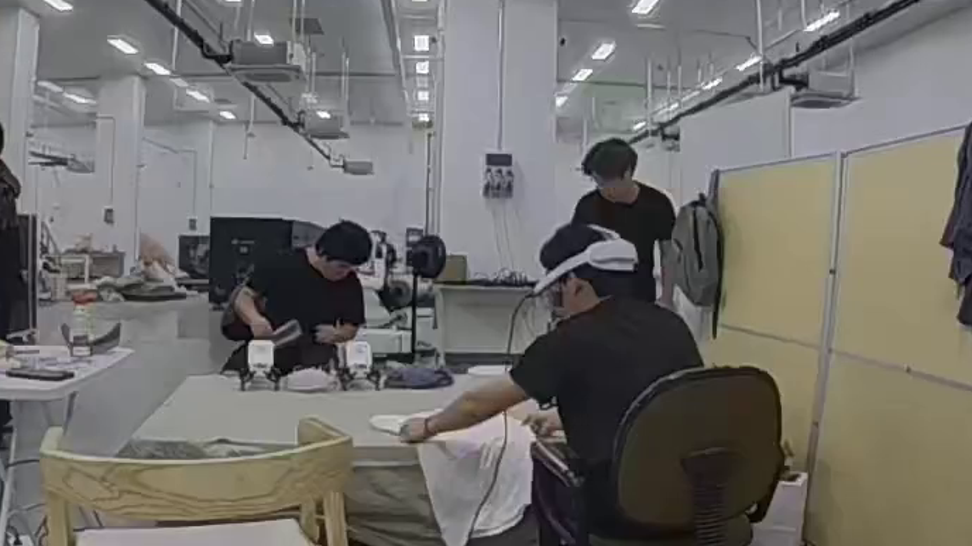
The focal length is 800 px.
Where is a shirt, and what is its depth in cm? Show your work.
Position in the image: (593, 364)
Endpoints: (560, 414), (659, 306)
Size in pixels = sqrt((659 - 560)^2 + (414 - 306)^2) = 147 px
Real size: about 34.5 cm
Distance = focal length * real size / size in pixels = 800 * 34.5 / 147 = 187.8 cm
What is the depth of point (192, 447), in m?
2.070
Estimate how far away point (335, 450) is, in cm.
132.8
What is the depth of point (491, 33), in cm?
673.5
